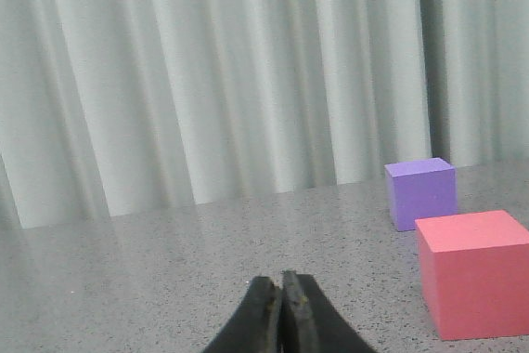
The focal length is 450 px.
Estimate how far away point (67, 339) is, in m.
0.370
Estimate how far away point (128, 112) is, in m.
0.712
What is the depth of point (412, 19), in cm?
63.7
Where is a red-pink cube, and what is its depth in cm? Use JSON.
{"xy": [480, 257], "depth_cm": 27.0}
